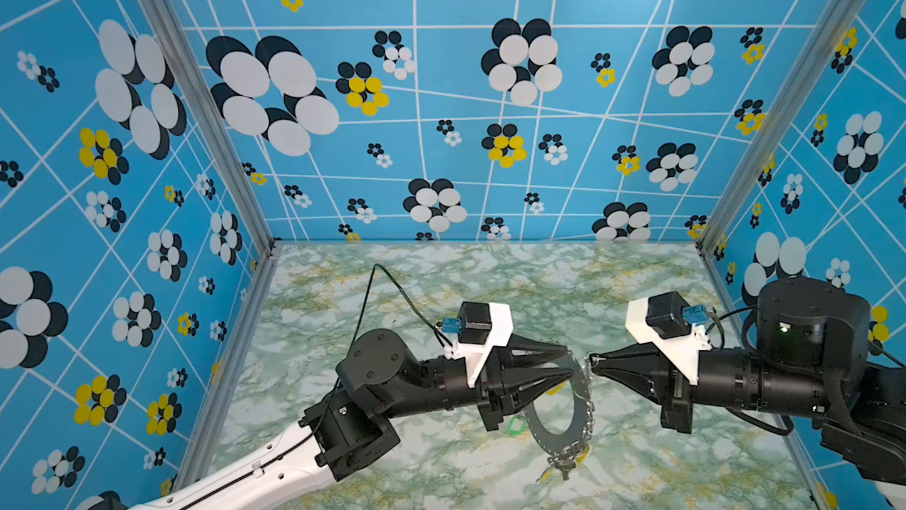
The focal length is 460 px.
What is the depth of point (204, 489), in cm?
43.3
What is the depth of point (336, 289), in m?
1.135
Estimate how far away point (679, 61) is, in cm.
89.6
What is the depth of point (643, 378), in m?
0.456
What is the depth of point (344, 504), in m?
0.824
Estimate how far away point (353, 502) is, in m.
0.824
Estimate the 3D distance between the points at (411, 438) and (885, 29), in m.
1.066
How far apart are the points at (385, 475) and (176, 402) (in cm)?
43.3
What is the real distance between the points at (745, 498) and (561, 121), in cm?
80.9
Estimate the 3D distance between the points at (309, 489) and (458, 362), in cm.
19.7
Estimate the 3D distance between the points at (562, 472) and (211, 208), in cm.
90.3
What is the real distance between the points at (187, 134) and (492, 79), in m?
0.622
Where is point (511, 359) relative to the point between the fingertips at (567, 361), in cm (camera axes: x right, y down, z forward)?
-5.6, 0.3, 3.2
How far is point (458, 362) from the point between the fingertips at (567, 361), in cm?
11.9
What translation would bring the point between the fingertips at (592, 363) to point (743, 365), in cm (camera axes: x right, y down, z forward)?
10.9, -1.4, -9.2
